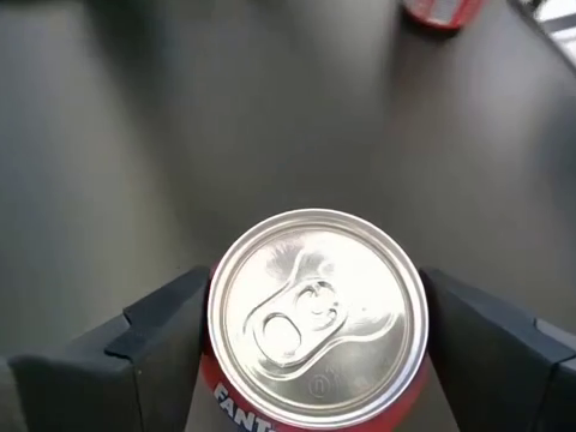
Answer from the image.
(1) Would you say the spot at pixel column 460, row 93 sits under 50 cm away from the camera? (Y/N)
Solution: Y.
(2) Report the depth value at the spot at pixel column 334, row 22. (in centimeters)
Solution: 36.8 cm.
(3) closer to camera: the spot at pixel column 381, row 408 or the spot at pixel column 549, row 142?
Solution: The spot at pixel column 381, row 408.
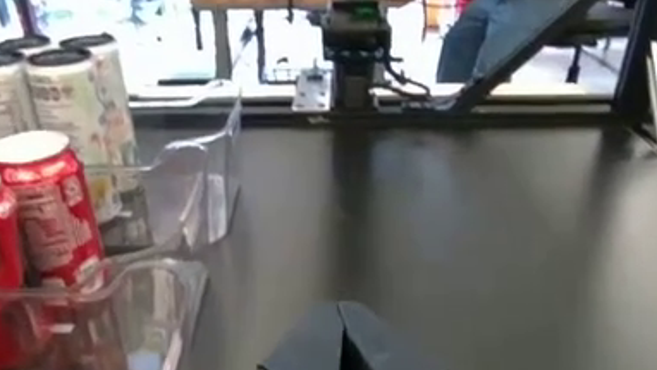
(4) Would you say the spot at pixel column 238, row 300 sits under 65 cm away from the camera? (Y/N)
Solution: Y.
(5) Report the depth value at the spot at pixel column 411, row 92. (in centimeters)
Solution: 81.9 cm.
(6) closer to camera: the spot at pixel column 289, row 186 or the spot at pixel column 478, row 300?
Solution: The spot at pixel column 478, row 300.
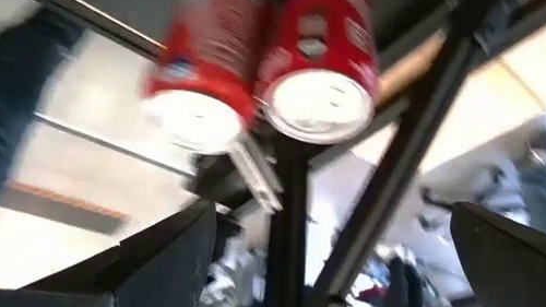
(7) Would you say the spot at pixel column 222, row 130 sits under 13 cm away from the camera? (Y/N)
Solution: N.
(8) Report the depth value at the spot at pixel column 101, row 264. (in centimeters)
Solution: 6.8 cm.
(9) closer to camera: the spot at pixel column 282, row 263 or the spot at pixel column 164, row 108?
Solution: The spot at pixel column 164, row 108.
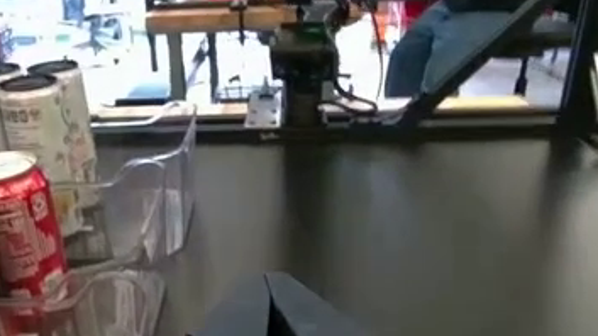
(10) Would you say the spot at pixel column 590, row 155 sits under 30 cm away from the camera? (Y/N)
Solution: N.
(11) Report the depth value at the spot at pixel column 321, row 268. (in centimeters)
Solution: 50.9 cm.
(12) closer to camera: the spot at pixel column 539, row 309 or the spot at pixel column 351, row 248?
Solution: The spot at pixel column 539, row 309.
